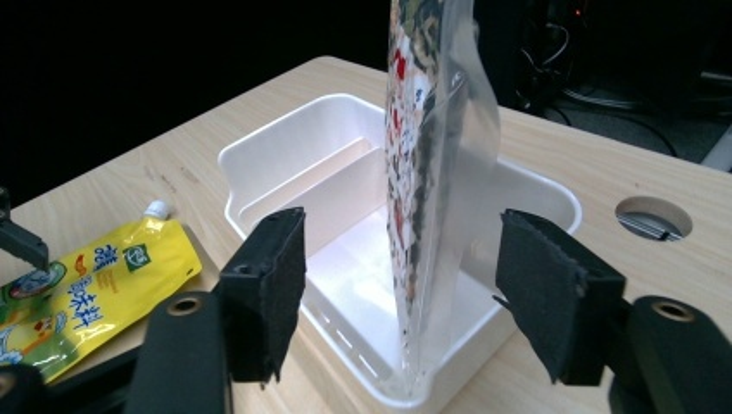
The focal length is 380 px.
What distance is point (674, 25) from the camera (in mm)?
1144

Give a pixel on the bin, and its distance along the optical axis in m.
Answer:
(285,147), 0.327 m

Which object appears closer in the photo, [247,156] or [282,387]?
[282,387]

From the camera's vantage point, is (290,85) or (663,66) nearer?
(290,85)

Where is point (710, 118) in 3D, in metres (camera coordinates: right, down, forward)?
(1.236, -0.319, 1.339)

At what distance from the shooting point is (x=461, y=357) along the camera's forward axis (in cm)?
18.5

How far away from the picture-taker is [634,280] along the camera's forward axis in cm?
25.6

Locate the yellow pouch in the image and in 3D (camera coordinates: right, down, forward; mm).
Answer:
[95, 276], at (-233, 60, 321)

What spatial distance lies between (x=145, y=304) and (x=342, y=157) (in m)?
0.198

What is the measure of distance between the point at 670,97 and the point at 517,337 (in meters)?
1.432

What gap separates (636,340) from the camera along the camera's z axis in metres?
0.060

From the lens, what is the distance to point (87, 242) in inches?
15.46

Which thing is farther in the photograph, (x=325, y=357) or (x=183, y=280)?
(x=183, y=280)

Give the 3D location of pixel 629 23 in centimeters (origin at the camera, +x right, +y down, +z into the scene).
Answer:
(92.7, -64.8, 131.1)

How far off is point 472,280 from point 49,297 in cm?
34.9

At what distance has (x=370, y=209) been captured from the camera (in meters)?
0.340

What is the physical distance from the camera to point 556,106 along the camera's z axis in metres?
1.558

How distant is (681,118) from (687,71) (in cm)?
16.3

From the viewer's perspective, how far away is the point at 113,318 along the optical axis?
292mm

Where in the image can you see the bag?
[432, 173]
